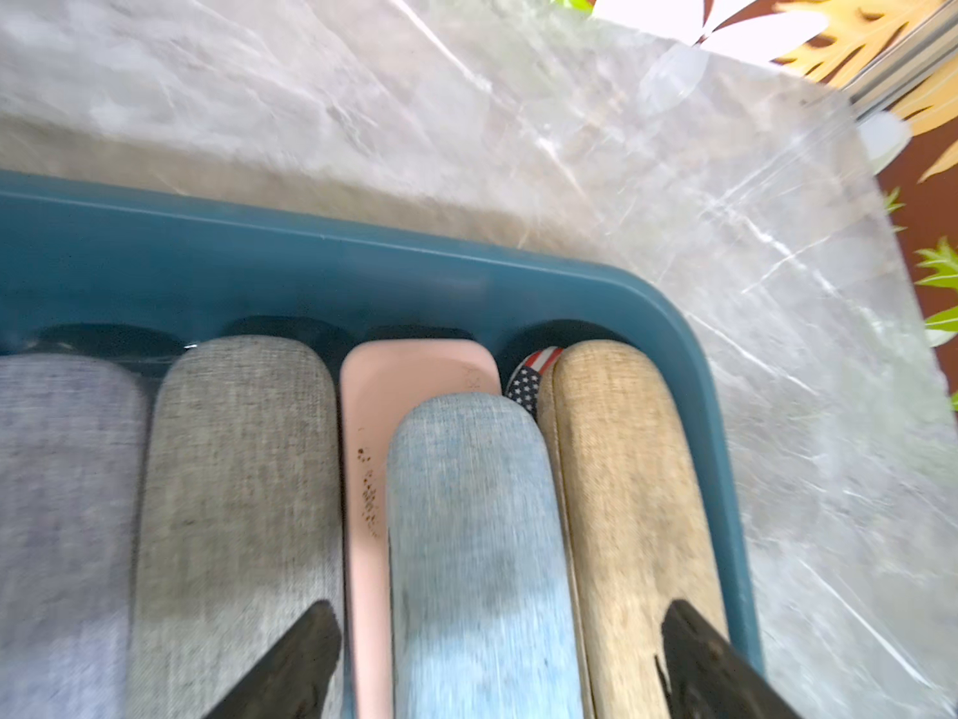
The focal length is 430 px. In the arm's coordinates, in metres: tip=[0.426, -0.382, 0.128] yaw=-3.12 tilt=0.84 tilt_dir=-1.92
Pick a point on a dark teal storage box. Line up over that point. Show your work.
Dark teal storage box: pixel (27, 253)
Going straight down, the gripper lands at: (449, 600)
Error right in the image ≈ -0.127 m
Error up in the image ≈ 0.092 m
Image right, in the arm's axes = (cos(yaw), sin(yaw)) = (cos(-3.12), sin(-3.12)) = (-1.000, -0.022)
Image up, in the arm's axes = (-sin(yaw), cos(yaw)) = (0.022, -1.000)
Move = error right * image right + error up * image up = -0.127 * (-1.000, -0.022) + 0.092 * (0.022, -1.000) = (0.129, -0.089) m
Target = tip + move = (0.426, -0.382) + (0.129, -0.089) = (0.555, -0.471) m
Length of the move = sqrt(0.129^2 + (-0.089)^2) = 0.157 m
Lined up before the move (within 0.02 m)? 0.157 >= 0.02, so no
